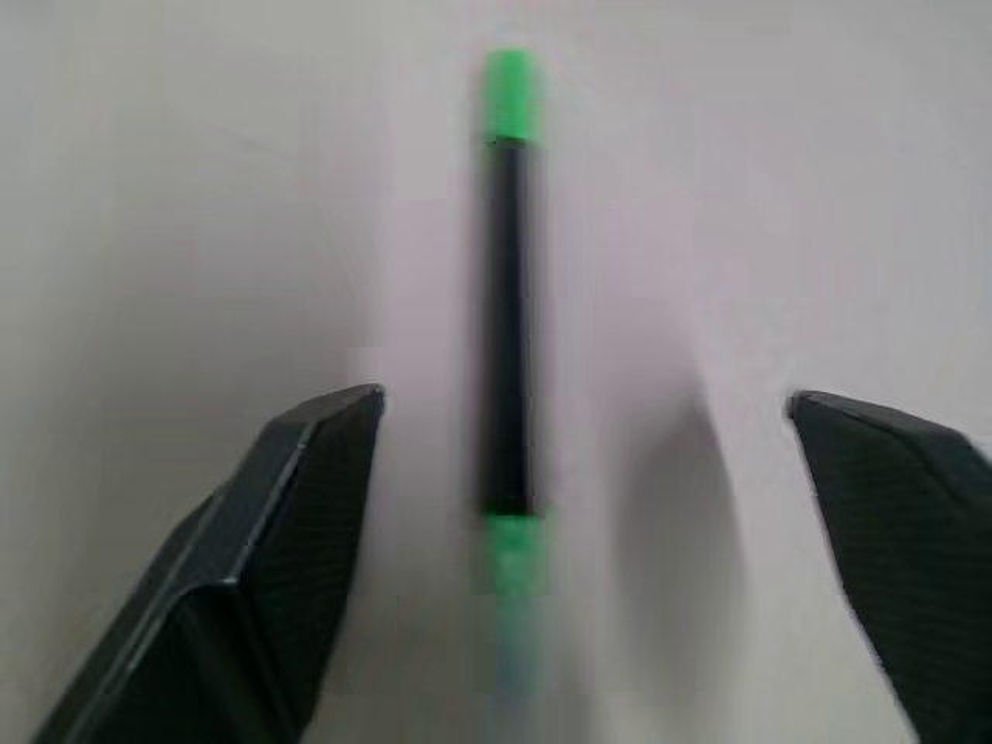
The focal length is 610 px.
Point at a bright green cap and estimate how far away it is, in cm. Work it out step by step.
Location: (512, 86)
Edges: (485, 95), (535, 95)
Apparent size = 535 - 485 = 50 px
Actual size: about 1.2 cm
Depth = focal length * actual size / apparent size = 610 * 1.2 / 50 = 14.6 cm
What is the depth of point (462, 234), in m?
0.127
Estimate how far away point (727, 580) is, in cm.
10.7
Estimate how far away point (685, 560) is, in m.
0.107
